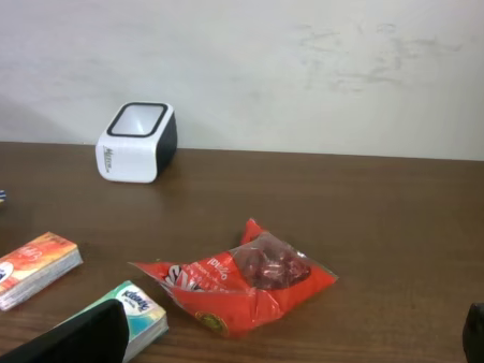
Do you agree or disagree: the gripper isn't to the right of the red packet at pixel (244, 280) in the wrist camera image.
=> disagree
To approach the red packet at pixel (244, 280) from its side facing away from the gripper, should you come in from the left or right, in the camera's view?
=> left
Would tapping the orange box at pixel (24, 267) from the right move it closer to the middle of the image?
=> no
